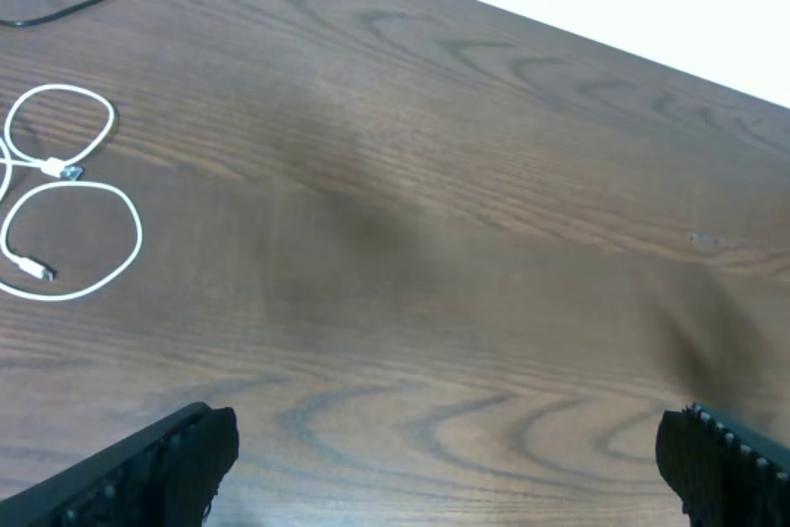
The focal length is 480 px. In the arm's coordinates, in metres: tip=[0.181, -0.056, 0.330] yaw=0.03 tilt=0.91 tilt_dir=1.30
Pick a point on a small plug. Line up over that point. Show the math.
Small plug: pixel (29, 265)
Where the gripper would land: (304, 455)
Gap right in the picture ≈ -0.224 m
Gap up in the picture ≈ 0.135 m
Picture right, in the arm's axes = (cos(yaw), sin(yaw)) = (cos(0.03), sin(0.03)) = (1.000, 0.030)
Picture up, in the arm's axes = (-sin(yaw), cos(yaw)) = (-0.030, 1.000)
Move = gap right × picture right + gap up × picture up = -0.224 × (1.000, 0.030) + 0.135 × (-0.030, 1.000) = (-0.228, 0.128) m
Target = tip + move = (0.181, -0.056) + (-0.228, 0.128) = (-0.047, 0.072) m
Distance to move = √((-0.228)² + 0.128²) = 0.261 m
Lined up to begin with (within 0.02 m)? 0.261 ≥ 0.02, so no
